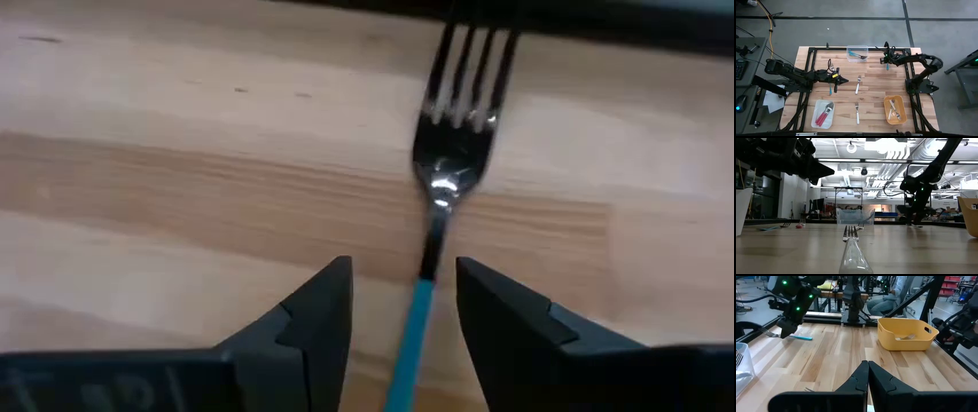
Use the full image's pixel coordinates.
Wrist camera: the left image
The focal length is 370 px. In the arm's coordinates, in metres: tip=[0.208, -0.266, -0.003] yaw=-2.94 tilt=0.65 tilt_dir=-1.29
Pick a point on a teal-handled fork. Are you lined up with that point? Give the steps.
Teal-handled fork: at (442, 196)
Spot straight below the gripper: (409, 271)
Gap right in the image ≈ 0.011 m
Gap up in the image ≈ 0.024 m
Image right, in the arm's axes = (cos(yaw), sin(yaw)) = (cos(-2.94), sin(-2.94)) = (-0.980, -0.200)
Image up, in the arm's axes = (-sin(yaw), cos(yaw)) = (0.200, -0.980)
Move = gap right · image right + gap up · image up = 0.011 · (-0.980, -0.200) + 0.024 · (0.200, -0.980) = (-0.006, -0.026) m
New position = tip + move = (0.208, -0.266) + (-0.006, -0.026) = (0.202, -0.292) m
Length of the move = √((-0.006)² + (-0.026)²) = 0.027 m
Lined up (within 0.02 m)? 0.027 ≥ 0.02, so no
